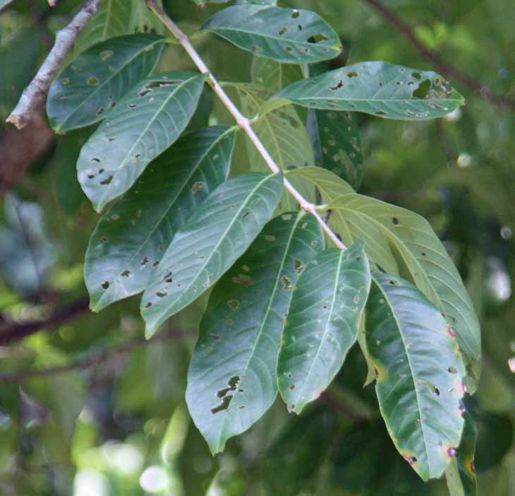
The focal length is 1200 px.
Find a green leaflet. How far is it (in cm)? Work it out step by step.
Position in the image: (247, 331)
Edges: (209, 447), (292, 212)
Apparent span = sqrt((292 - 209)^2 + (447 - 212)^2) = 249 px
Physical span ≈ 16.0 cm
Distance = focal length * physical span / apparent span = 1200 * 16.0 / 249 = 77.1 cm
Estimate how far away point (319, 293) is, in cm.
73.4
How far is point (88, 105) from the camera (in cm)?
90.2
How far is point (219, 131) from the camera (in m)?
0.89
